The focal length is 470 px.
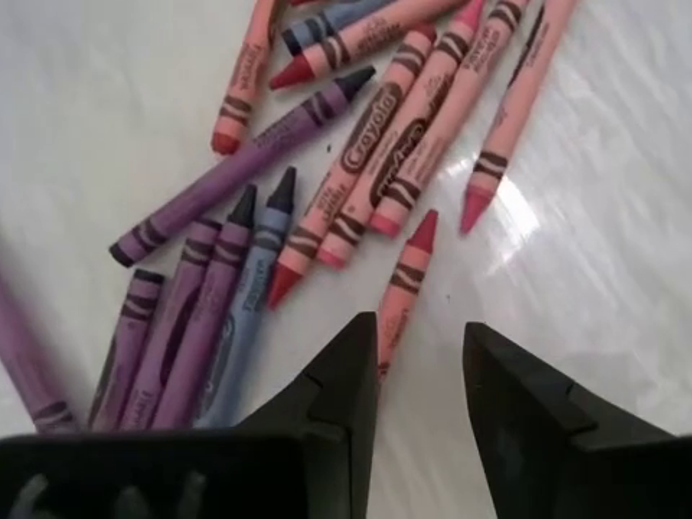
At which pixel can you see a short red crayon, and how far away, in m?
(405, 281), 0.125 m

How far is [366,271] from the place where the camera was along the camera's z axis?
0.132 m

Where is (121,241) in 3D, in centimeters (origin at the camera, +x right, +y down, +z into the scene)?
(-6.4, -0.5, 13.9)

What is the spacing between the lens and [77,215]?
14.8 centimetres

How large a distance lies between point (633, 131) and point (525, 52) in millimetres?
38

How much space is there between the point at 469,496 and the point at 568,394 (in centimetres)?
6.5

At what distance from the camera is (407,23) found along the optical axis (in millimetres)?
136

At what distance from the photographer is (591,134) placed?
0.413 ft

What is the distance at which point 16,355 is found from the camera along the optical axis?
0.139 metres

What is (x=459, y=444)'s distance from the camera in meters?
0.120

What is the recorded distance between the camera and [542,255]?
0.404ft

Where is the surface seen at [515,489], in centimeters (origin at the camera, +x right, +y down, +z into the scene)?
(2.9, 3.9, 7.6)

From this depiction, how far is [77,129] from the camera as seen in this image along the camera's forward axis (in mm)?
152

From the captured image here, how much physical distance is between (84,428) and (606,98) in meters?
0.175

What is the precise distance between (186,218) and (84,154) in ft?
0.138
